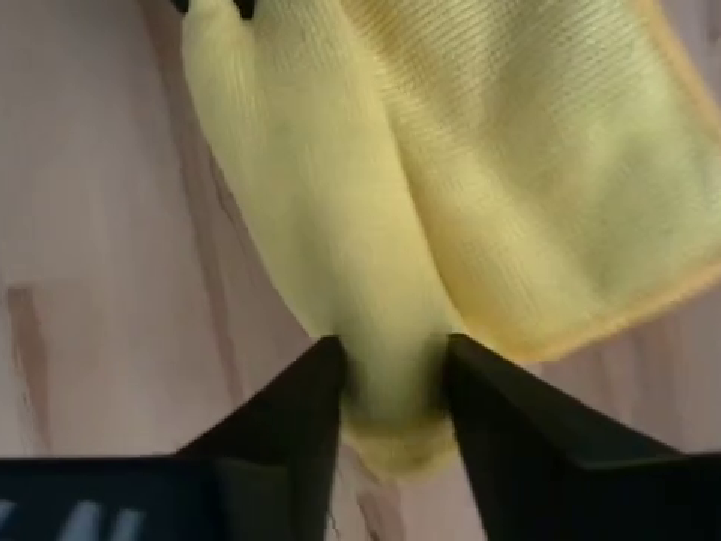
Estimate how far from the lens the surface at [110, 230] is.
~0.154 metres
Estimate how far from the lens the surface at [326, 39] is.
~0.108 metres
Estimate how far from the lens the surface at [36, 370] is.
~0.170 metres
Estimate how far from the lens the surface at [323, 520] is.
~0.080 metres
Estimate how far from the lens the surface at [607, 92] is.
~0.105 metres
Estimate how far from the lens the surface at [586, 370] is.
~0.124 metres
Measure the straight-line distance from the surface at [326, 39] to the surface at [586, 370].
~0.101 metres
